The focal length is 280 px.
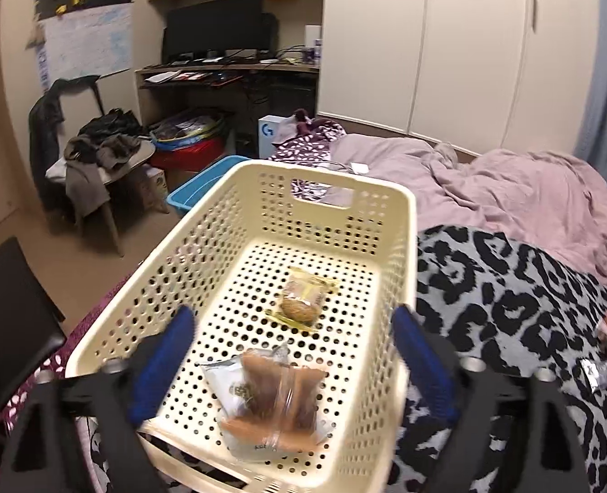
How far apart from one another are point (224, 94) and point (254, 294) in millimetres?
2017

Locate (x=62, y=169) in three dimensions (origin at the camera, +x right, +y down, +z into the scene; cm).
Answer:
(-116.6, -36.1, 94.2)

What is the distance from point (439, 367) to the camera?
0.07m

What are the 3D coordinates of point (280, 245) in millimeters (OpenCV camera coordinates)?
(-29, -2, 354)

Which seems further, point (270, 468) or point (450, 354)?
point (270, 468)

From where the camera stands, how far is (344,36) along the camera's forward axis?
0.97 m

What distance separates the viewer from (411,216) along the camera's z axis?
236 mm

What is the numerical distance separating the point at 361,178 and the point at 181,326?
0.24 metres

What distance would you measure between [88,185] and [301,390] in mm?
1238

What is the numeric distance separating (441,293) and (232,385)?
19.2 cm

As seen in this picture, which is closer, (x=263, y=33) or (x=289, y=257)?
(x=289, y=257)

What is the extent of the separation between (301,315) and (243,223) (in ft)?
0.45

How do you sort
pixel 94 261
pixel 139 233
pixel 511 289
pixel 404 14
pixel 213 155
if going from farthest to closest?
pixel 213 155
pixel 139 233
pixel 94 261
pixel 404 14
pixel 511 289

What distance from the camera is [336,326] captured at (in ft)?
0.90

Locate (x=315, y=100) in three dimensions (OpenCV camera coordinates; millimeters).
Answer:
(63, -714, 1238)

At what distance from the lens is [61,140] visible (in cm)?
99.3

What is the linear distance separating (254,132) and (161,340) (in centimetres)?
145.8

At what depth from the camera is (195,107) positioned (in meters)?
1.80

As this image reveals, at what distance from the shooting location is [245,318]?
27.6 cm

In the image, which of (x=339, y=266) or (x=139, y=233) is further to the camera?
(x=139, y=233)

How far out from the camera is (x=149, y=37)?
1459 mm

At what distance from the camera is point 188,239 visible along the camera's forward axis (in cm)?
23.0

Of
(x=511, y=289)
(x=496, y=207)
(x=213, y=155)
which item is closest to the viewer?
(x=511, y=289)
